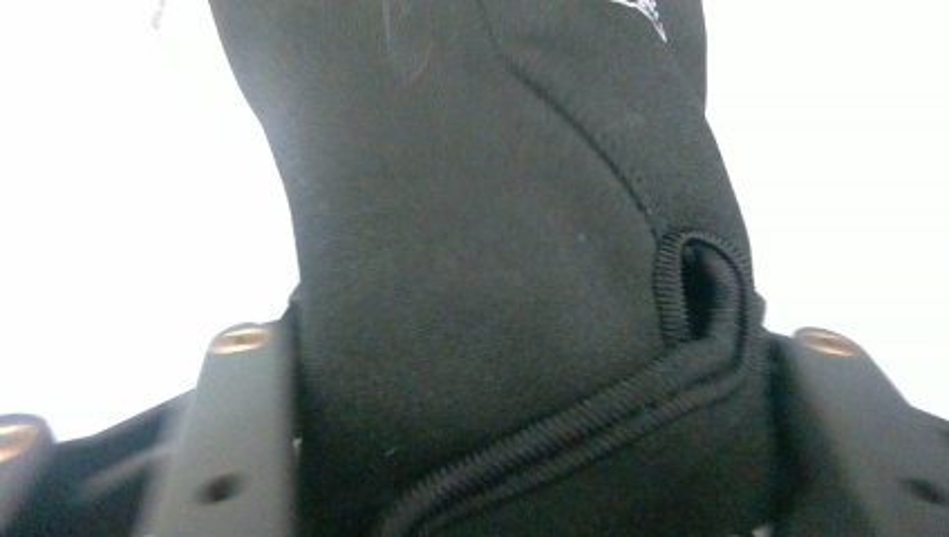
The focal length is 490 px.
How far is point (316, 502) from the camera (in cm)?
7.6
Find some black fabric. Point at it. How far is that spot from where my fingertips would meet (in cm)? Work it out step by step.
Where the fingertips would meet: pixel (496, 247), depth: about 10.8 cm
Black fabric: pixel (502, 171), depth: about 9.4 cm
Forward = object depth - fingertip depth = 9.4 - 10.8 = -1.4 cm
Right of the fingertips: about 0.1 cm
Down from the fingertips: about -1.4 cm
Distance = sqrt(forward^2 + right^2 + down^2) = sqrt((-1.4)^2 + 0.1^2 + (-1.4)^2) = 2.0 cm
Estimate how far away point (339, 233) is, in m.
0.089
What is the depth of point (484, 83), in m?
0.100
